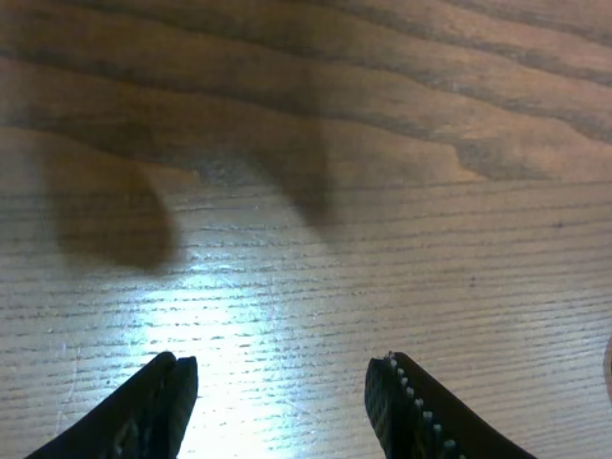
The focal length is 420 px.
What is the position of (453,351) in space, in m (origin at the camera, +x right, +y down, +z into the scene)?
(0.055, 0.045, 0.157)

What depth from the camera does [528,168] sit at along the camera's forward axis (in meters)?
0.14

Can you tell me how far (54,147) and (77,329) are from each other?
50 mm

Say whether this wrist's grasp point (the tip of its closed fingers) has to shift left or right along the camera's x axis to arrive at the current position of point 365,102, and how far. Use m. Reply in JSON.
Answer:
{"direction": "right", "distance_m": 0.023}

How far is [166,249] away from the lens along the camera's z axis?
11.2 centimetres

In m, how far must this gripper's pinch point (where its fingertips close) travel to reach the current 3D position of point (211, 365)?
0.04

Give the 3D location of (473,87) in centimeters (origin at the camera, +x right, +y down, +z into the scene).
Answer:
(5.0, -4.3, 12.7)

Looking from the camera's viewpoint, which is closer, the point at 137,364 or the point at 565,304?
the point at 137,364

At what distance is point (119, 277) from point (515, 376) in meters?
0.16

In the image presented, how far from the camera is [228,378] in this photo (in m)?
0.13

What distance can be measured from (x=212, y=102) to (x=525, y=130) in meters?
0.10

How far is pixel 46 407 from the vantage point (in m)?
0.11

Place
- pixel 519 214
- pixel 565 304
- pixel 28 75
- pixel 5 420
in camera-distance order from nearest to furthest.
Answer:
pixel 28 75 → pixel 5 420 → pixel 519 214 → pixel 565 304

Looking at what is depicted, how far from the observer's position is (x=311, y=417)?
0.14 metres

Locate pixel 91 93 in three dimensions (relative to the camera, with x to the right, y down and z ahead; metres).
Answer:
(-0.051, -0.032, 0.095)

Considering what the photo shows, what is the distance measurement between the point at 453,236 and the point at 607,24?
0.268 feet

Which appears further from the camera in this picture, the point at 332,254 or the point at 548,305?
the point at 548,305

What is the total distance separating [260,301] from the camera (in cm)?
12.6

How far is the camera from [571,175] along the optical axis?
5.88 inches

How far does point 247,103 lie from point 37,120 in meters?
0.05

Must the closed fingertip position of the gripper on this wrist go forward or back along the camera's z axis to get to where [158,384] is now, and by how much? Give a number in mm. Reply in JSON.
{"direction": "back", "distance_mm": 21}

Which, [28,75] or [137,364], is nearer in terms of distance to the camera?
[28,75]

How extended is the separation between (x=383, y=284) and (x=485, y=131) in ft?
0.19

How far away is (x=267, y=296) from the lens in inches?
4.95

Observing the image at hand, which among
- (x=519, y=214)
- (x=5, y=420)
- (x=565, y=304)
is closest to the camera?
(x=5, y=420)

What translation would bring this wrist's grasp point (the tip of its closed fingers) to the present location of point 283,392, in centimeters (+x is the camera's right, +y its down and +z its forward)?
(-0.1, 2.1, 4.3)

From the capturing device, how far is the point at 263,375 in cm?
13.4
